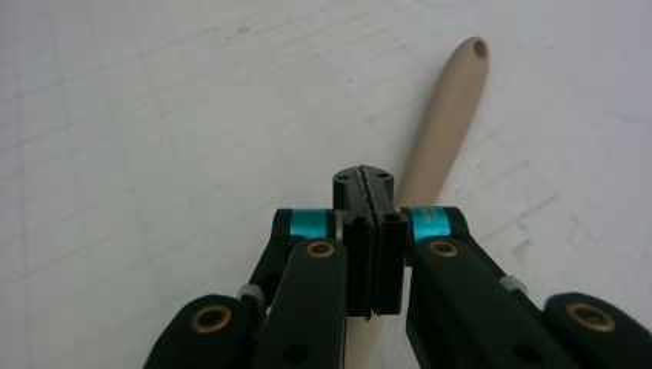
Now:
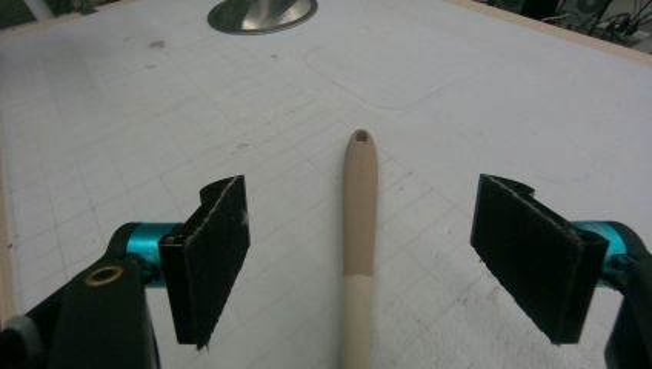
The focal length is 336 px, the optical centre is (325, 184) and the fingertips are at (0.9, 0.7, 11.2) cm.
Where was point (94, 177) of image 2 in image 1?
[67, 47]
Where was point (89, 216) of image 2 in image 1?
[54, 90]
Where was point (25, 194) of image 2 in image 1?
out of view
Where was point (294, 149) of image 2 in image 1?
[303, 42]
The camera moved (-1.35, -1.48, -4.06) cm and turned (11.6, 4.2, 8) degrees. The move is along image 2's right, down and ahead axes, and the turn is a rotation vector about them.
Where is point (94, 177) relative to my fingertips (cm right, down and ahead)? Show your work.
Match in image 1: (67, 47)
Lens distortion: small
Corrected for the turn = (67, 47) rotated by (-11.6, -4.2, -8) degrees = (28, 154)
Shift in x = 28 - 94 = -66 px
Pixels from centre = 28 - 325 = -297 px
Depth = (focal length * move right - pixels from centre * move ahead) / shift = (336 * (-1.35) - (-297) * (-4.06)) / (-66) = (-453.6 - 1205.82) / (-66) = -1659.42 / (-66) = 25.1 cm
Right of the camera ~ -17.4 cm
Down from the camera ~ -0.5 cm
Offset = (right, down, depth) - fingertips = (-17.4, -0.5, 25.1) - (0.9, 0.7, 11.2) = (-18.3, -1.2, 13.9) cm
If I closed now, would that point be between the fingertips? no
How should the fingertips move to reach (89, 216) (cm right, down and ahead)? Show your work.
Match in image 1: (54, 90)
Lens distortion: small
Corrected for the turn = (54, 90) rotated by (-11.6, -4.2, -8) degrees = (12, 198)
Shift in x = 12 - 89 = -77 px
Pixels from centre = 12 - 325 = -313 px
Depth = (focal length * move right - pixels from centre * move ahead) / shift = (336 * (-1.35) - (-313) * (-4.06)) / (-77) = (-453.6 - 1270.78) / (-77) = -1724.38 / (-77) = 22.4 cm
Right of the camera ~ -15.9 cm
Down from the camera ~ 2.2 cm
Offset = (right, down, depth) - fingertips = (-15.9, 2.2, 22.4) - (0.9, 0.7, 11.2) = (-16.8, 1.5, 11.2) cm
If I closed now, would that point be between the fingertips? no
